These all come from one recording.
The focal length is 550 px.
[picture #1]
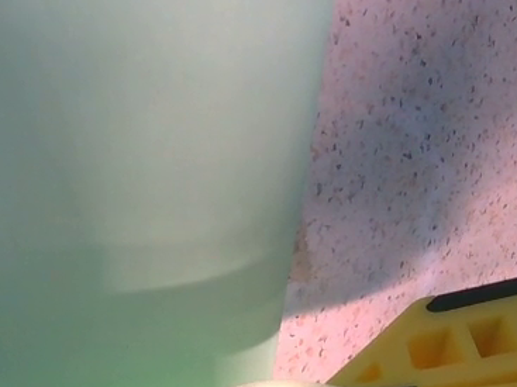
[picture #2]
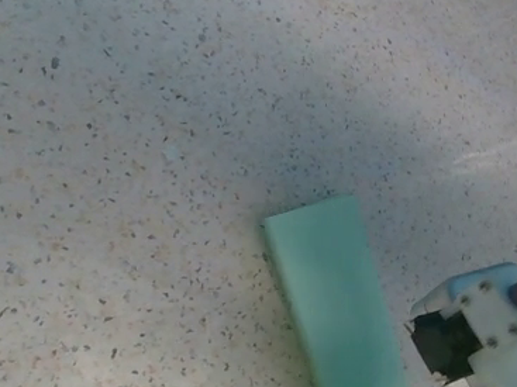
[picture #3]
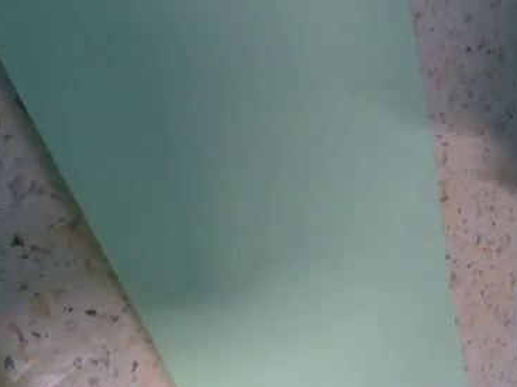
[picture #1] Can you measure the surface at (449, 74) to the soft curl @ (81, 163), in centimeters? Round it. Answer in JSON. {"value_cm": 13}
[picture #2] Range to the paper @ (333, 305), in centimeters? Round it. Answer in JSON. {"value_cm": 31}
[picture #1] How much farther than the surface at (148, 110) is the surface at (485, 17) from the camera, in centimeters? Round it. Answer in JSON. {"value_cm": 9}
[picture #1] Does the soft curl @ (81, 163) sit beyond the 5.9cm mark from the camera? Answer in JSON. {"value": true}
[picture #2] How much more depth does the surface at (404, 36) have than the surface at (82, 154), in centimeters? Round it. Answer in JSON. {"value_cm": 19}
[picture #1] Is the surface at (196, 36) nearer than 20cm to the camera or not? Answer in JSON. {"value": true}
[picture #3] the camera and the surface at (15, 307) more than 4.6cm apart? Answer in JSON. {"value": true}
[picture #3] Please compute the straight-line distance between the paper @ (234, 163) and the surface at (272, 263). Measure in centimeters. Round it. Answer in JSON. {"value_cm": 3}
